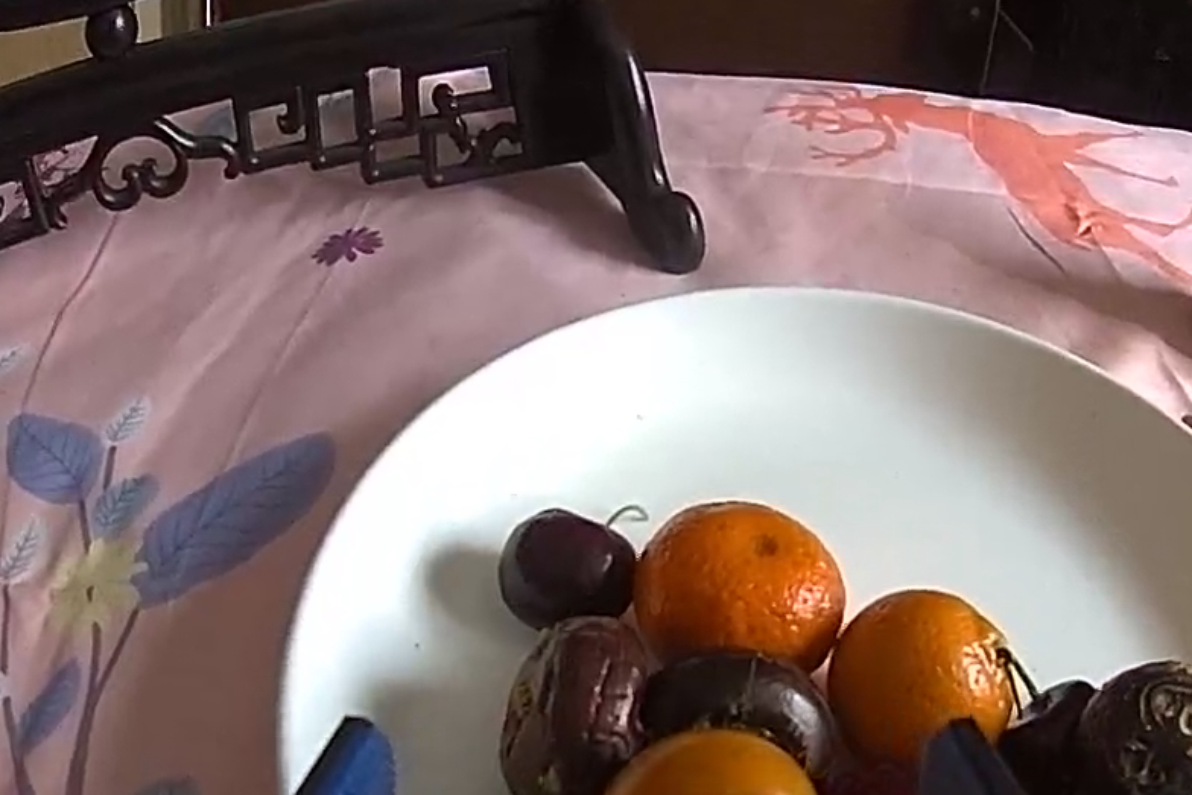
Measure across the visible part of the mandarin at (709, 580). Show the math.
Real size ≈ 4.4 cm
Endpoints: (636, 574), (844, 592)
Size in pixels = √((844 - 636)² + (592 - 574)²) = 209 px
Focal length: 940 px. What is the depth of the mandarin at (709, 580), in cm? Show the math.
Distance from the camera = focal length × real size / size in pixels = 940 × 4.4 / 209 = 19.8 cm
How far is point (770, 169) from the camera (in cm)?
40.4
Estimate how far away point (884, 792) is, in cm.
15.3
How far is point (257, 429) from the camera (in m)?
0.260
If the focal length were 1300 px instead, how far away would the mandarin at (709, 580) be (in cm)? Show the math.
Distance from the camera = focal length × real size / size in pixels = 1300 × 4.4 / 209 = 27.4 cm
